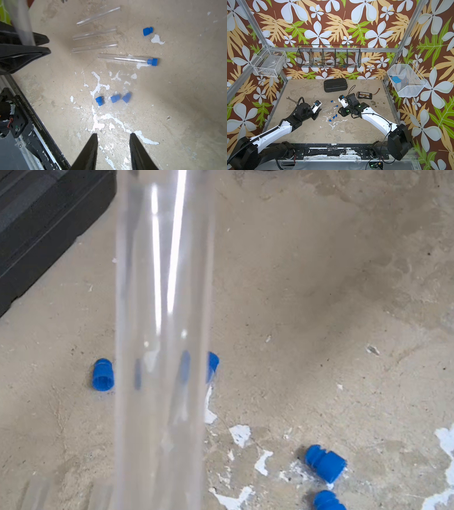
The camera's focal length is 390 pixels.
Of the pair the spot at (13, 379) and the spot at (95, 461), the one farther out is the spot at (13, 379).
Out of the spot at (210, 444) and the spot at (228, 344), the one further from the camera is the spot at (228, 344).
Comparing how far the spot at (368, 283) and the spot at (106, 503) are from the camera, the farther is the spot at (368, 283).
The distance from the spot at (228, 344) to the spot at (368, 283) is twelve centimetres.
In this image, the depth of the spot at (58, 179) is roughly thirty-three centimetres.
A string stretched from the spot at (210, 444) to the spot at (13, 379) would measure sixteen centimetres.
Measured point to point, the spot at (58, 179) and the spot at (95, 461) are twenty-three centimetres apart.
